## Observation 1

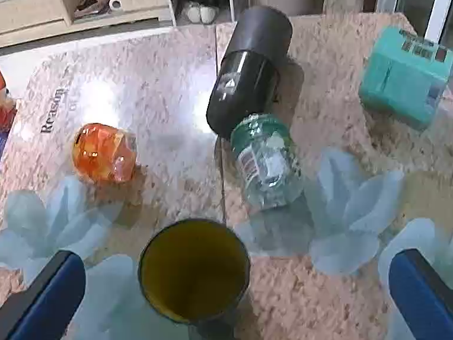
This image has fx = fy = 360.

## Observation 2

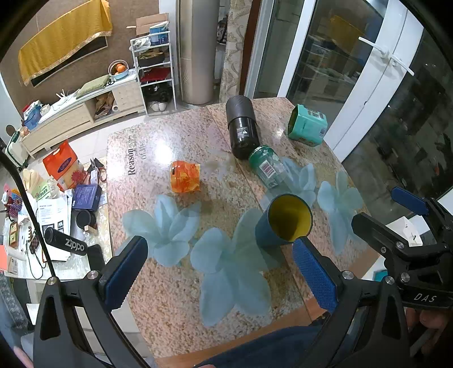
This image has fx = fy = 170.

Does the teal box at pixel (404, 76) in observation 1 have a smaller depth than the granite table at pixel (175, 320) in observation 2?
No

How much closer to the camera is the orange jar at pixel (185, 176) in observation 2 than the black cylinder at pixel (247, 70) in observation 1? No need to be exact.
8 centimetres

